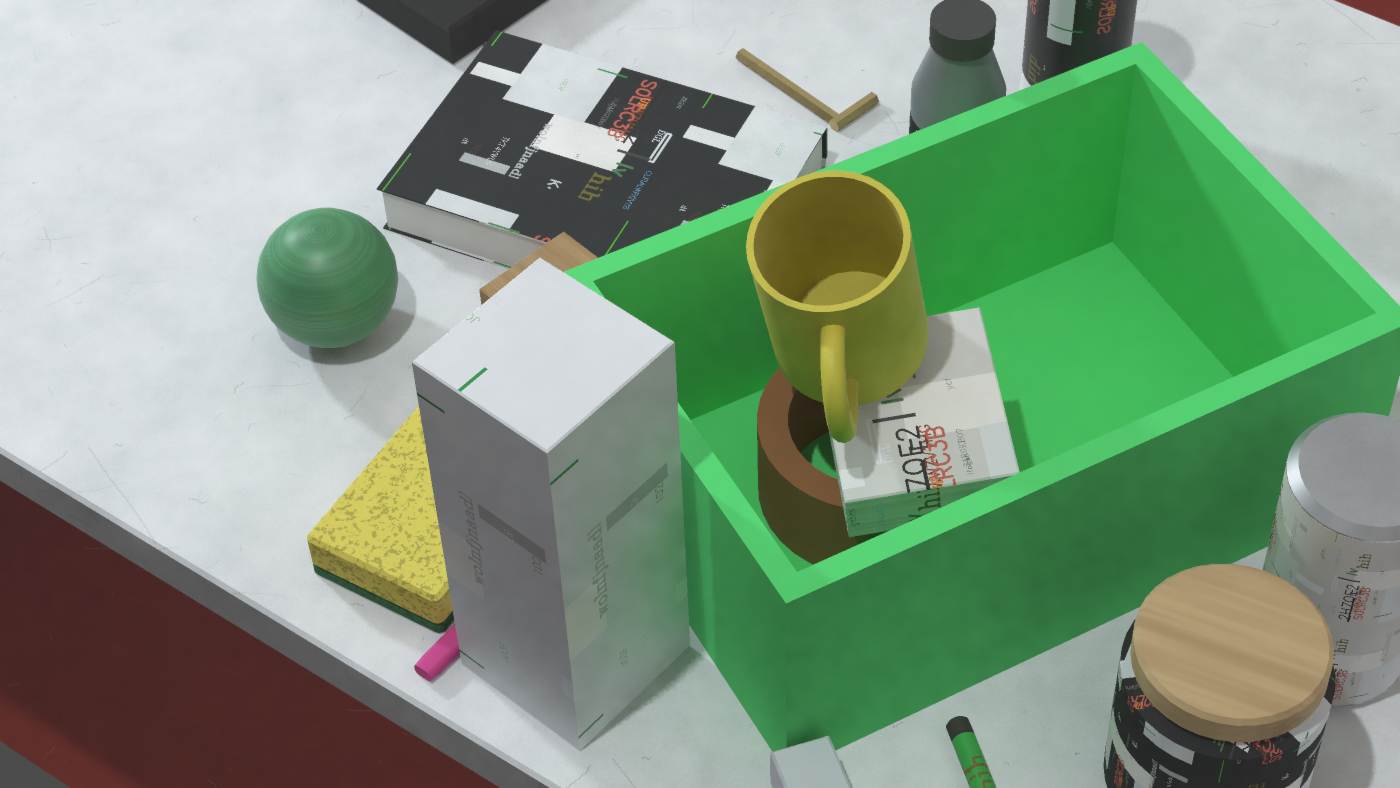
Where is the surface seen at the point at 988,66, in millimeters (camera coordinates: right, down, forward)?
(132, -150, 1209)

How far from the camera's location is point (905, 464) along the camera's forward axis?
110.5cm

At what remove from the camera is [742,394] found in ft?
4.044

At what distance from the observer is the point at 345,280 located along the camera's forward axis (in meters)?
1.220

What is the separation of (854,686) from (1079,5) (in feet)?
1.232

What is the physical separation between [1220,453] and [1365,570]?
0.085 meters

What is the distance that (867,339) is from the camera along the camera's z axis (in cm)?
108.0

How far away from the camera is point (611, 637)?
108.1 cm

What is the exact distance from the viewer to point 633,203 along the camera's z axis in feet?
4.216

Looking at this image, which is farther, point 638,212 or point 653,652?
point 638,212

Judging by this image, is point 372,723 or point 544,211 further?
point 372,723

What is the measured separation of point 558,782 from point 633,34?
46.9 centimetres

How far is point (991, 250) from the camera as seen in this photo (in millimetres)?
1250

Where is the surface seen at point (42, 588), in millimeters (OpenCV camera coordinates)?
(-482, 142, 1929)

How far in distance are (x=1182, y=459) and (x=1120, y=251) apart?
8.98 inches

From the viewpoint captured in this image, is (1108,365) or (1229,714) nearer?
(1229,714)

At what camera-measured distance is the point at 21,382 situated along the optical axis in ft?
4.125
